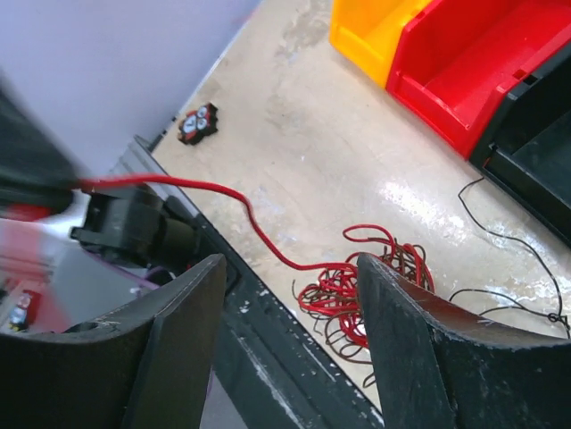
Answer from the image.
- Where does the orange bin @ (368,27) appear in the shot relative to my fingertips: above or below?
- above
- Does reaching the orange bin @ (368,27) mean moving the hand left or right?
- right
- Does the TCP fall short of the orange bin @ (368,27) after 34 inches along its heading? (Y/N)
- N
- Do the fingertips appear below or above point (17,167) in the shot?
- below
